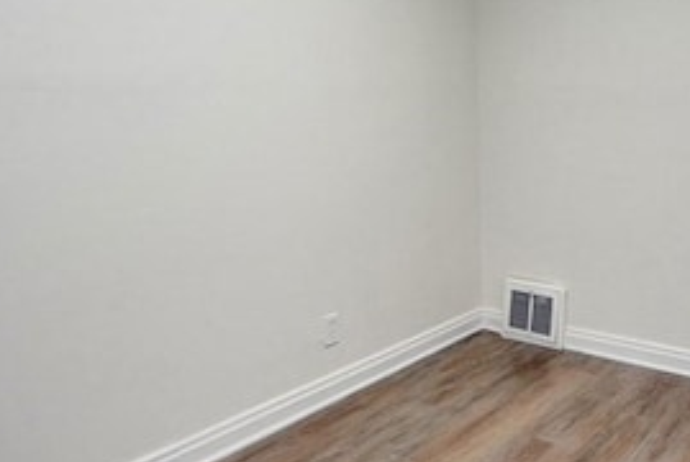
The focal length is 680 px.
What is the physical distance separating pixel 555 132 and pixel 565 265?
0.67 meters

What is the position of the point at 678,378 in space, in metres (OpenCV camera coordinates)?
(1.48, 0.64, 2.93)

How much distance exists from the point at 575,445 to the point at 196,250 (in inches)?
58.4

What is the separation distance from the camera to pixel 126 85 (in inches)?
84.7

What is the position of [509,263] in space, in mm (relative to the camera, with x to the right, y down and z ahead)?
(882, 152, 3562)

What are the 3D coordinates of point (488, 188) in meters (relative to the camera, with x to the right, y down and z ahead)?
(0.78, -0.24, 3.58)

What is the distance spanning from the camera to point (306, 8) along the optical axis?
8.54 feet

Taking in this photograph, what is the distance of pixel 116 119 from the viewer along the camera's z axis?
2.15 meters

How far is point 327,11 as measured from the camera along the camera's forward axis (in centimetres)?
268

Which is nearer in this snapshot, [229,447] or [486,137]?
[229,447]

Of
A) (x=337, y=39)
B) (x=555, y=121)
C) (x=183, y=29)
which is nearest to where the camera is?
(x=183, y=29)

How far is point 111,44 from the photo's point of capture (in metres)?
2.10

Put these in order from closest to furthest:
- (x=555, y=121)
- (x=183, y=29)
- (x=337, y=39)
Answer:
(x=183, y=29) → (x=337, y=39) → (x=555, y=121)

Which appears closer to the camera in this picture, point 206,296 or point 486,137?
point 206,296

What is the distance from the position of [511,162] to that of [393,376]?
1.21 meters

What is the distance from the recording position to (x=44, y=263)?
2071 millimetres

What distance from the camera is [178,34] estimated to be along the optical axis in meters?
2.24

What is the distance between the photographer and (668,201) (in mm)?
2915

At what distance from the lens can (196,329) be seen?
2.45m

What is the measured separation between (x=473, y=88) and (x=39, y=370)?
2338 millimetres

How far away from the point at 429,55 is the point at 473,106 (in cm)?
46

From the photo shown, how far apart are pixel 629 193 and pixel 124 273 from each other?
2166mm

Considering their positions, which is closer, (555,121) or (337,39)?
(337,39)
